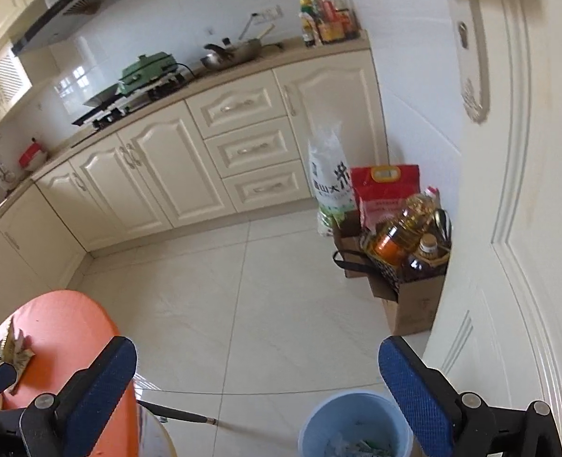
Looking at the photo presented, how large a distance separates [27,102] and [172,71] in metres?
1.502

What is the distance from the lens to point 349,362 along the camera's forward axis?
920mm

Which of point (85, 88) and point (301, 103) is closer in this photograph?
point (301, 103)

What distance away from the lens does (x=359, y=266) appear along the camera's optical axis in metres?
0.877

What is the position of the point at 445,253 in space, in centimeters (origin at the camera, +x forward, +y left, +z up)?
(74.2, -47.3, -6.3)

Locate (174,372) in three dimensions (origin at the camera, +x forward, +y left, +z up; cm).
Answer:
(104.1, 42.9, -58.6)

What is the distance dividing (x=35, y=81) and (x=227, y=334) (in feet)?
6.803

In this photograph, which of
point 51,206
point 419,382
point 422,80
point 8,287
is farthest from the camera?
point 51,206

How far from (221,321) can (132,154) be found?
0.971 m

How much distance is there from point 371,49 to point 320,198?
70.3 centimetres

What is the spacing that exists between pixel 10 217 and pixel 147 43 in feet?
4.575

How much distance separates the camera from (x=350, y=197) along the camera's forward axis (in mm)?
1190

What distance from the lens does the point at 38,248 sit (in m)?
1.421

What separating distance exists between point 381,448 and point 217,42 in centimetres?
206.5

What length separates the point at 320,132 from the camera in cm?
117.0

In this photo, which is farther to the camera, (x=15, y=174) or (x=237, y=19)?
(x=15, y=174)

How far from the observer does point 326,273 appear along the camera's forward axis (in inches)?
49.00

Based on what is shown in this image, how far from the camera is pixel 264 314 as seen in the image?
116.6 cm

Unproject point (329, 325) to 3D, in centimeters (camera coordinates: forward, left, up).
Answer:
(105.4, -18.8, -36.1)

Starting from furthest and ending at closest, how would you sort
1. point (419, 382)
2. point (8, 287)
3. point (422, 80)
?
point (8, 287) > point (422, 80) > point (419, 382)

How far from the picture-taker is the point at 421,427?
7.1cm

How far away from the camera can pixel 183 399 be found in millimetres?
939

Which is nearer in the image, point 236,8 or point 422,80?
point 422,80
